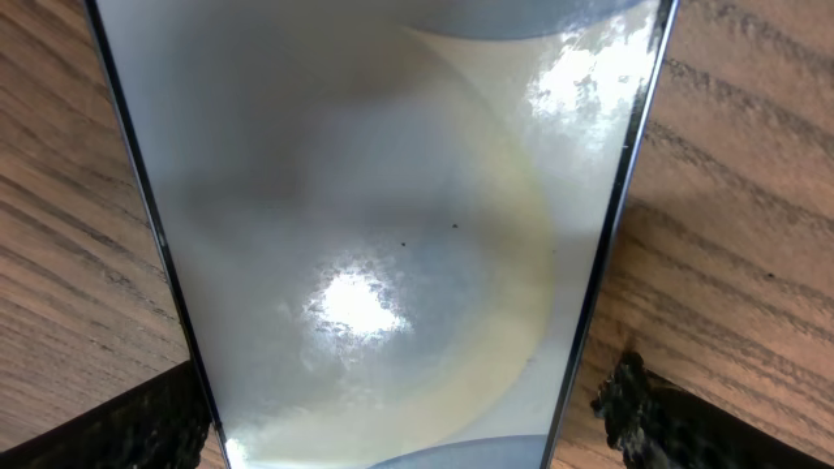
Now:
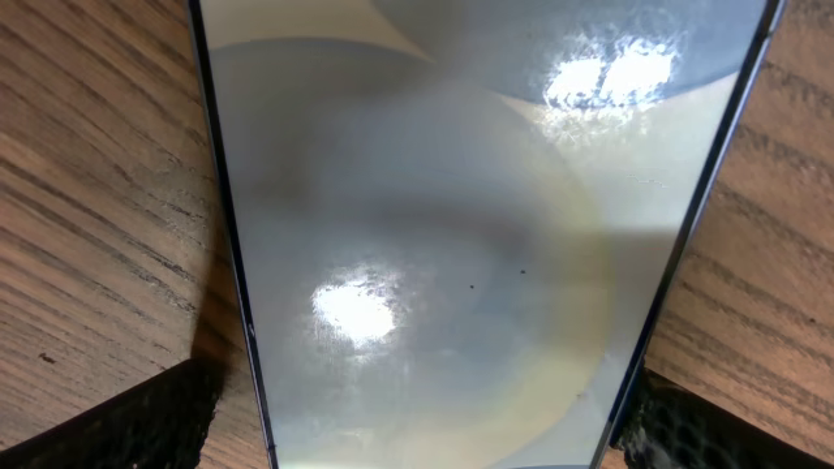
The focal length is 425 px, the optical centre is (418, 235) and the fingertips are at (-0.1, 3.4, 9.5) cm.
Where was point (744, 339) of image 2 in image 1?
[703, 298]
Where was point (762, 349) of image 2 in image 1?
[722, 308]
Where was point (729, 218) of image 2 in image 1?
[675, 165]
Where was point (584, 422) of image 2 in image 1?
[538, 388]
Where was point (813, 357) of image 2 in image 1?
[775, 315]
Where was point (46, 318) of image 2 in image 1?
out of view
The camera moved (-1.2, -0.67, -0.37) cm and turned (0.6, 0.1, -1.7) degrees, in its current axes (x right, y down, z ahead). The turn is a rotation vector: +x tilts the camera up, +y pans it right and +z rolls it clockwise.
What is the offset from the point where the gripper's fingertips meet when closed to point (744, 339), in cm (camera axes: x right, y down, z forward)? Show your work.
In image 1: (703, 298)
Lens distortion: small
Corrected for the turn = (703, 298) rotated by (-0.6, -0.1, 1.7) degrees = (700, 311)
Shift in x = 700 − 744 = -44 px
Pixels from centre = 700 − 418 = 282 px
Depth = (focal length × move right − pixels from centre × move ahead) / shift = (425 × (-1.2) − 282 × (-0.37)) / (-44) = (-510 − (-104.34)) / (-44) = -405.66 / (-44) = 9.2 cm
Right of the camera = (x − centre x) × depth / focal length = (744 − 418) × 9.2 / 425 = 7.1 cm
Down from the camera = (y − centre y) × depth / focal length = (339 − 235) × 9.2 / 425 = 2.3 cm
Offset = (right, down, depth) − fingertips = (7.1, 2.3, 9.2) − (-0.1, 3.4, 9.5) = (7.2, -1.1, -0.3) cm
Would the fingertips close on that exact spot? no
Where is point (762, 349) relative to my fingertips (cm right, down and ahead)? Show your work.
In image 1: (722, 308)
Lens distortion: small
Corrected for the turn = (722, 308) rotated by (-0.6, -0.1, 1.7) degrees = (719, 321)
Shift in x = 719 − 762 = -43 px
Pixels from centre = 719 − 418 = 301 px
Depth = (focal length × move right − pixels from centre × move ahead) / shift = (425 × (-1.2) − 301 × (-0.37)) / (-43) = (-510 − (-111.37)) / (-43) = -398.63 / (-43) = 9.3 cm
Right of the camera = (x − centre x) × depth / focal length = (762 − 418) × 9.3 / 425 = 7.5 cm
Down from the camera = (y − centre y) × depth / focal length = (349 − 235) × 9.3 / 425 = 2.5 cm
Offset = (right, down, depth) − fingertips = (7.5, 2.5, 9.3) − (-0.1, 3.4, 9.5) = (7.6, -0.9, -0.2) cm
Would the fingertips close on that exact spot? no
